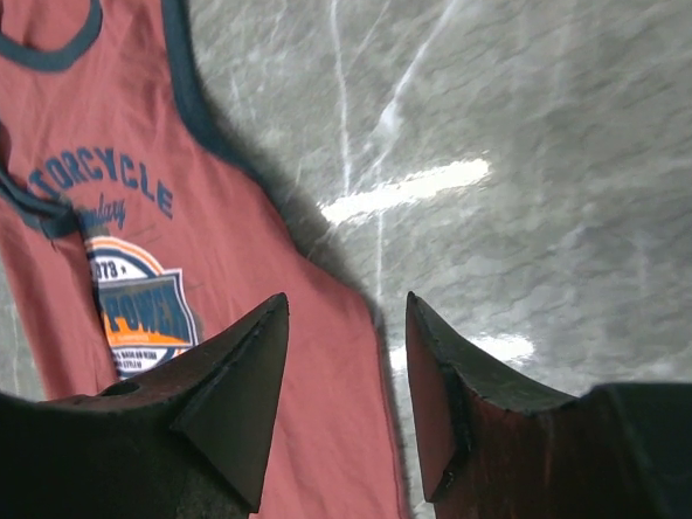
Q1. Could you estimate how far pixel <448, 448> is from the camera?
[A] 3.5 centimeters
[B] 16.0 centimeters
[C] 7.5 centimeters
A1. [C] 7.5 centimeters

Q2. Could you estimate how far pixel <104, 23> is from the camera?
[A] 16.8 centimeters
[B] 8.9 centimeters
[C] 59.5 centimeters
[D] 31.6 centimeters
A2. [D] 31.6 centimeters

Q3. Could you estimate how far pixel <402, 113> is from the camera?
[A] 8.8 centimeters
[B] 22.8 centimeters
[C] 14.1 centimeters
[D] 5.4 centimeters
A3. [B] 22.8 centimeters

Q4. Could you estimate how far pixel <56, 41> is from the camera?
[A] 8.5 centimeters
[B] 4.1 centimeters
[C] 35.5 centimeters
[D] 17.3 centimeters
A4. [C] 35.5 centimeters

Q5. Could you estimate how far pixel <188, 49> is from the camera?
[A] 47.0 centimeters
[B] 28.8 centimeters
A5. [B] 28.8 centimeters

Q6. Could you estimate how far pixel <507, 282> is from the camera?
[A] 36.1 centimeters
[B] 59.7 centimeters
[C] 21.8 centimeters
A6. [C] 21.8 centimeters

